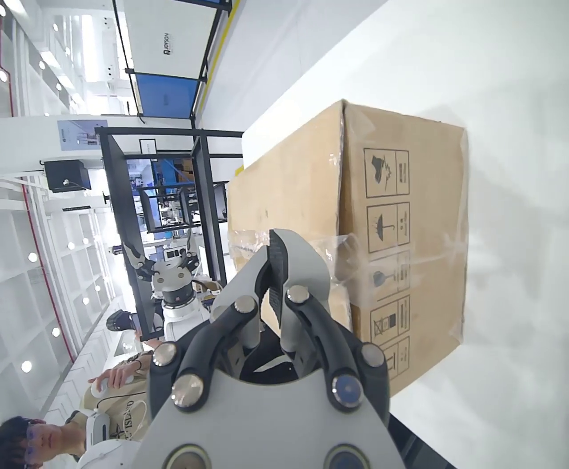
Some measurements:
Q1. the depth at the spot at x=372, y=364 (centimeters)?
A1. 6.6 cm

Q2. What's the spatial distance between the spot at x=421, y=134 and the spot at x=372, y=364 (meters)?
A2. 0.190 m

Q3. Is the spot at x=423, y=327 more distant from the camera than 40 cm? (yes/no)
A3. no

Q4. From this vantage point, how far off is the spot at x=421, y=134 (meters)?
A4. 0.175 m

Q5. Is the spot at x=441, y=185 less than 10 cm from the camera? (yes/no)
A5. no

